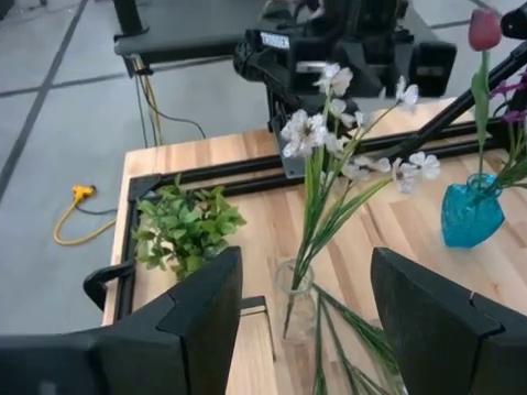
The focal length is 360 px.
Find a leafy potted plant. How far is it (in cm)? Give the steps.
Location: (190, 219)
Edges: (137, 258), (222, 196)
Apparent size = √((222 − 137)² + (258 − 196)²) = 105 px
True size ≈ 14.3 cm
Distance from the camera = focal length × true size / apparent size = 360 × 14.3 / 105 = 49.0 cm
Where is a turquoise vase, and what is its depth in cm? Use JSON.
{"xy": [472, 211], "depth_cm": 51.7}
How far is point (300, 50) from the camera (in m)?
0.382
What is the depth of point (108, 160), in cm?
213.4
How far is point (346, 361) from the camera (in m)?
0.467
